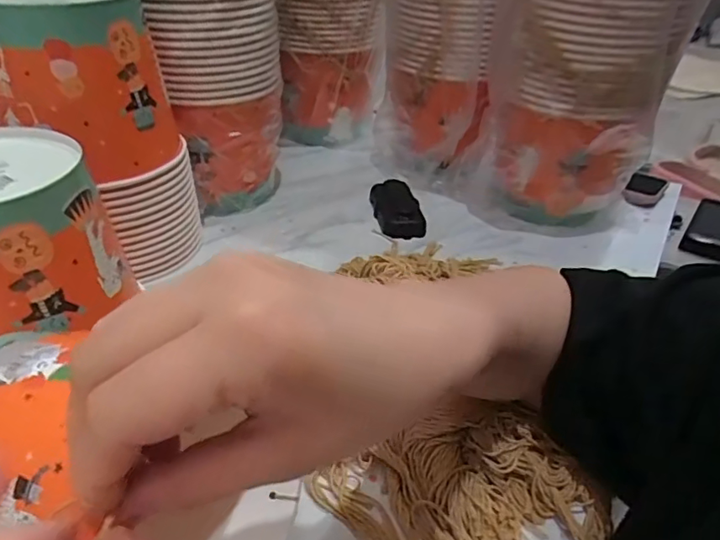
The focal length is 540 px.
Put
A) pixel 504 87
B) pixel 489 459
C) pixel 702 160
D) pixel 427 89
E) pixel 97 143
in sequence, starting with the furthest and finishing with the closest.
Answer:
pixel 702 160 > pixel 427 89 > pixel 504 87 > pixel 97 143 > pixel 489 459

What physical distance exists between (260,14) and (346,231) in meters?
0.232

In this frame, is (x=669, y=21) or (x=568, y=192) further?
(x=568, y=192)

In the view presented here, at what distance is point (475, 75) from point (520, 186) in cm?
13.8

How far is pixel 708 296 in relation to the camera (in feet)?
1.012

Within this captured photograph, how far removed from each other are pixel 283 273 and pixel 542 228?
0.542 metres

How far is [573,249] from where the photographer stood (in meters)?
0.613

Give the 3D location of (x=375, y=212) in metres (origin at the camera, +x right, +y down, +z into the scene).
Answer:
(0.019, -0.065, 0.659)

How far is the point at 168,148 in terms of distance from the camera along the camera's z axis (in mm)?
511

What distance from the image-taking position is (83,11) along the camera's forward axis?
1.374 ft

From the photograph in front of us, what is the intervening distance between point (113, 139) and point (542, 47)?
40.7 cm

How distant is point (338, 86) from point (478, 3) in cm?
22.2

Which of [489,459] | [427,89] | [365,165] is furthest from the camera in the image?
[365,165]

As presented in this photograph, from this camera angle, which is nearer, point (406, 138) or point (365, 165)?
point (406, 138)

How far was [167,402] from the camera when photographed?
0.136 meters

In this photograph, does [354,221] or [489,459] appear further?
[354,221]

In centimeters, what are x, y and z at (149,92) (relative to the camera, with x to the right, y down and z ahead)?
(-18.3, -15.1, 48.6)

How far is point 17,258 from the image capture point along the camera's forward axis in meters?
0.326

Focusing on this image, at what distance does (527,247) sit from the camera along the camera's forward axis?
0.615m

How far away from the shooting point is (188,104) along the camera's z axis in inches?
22.01

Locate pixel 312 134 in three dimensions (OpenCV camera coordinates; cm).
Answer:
(-7.1, -19.6, 82.6)

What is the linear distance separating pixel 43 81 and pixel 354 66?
1.395 feet

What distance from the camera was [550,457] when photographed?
1.143 feet
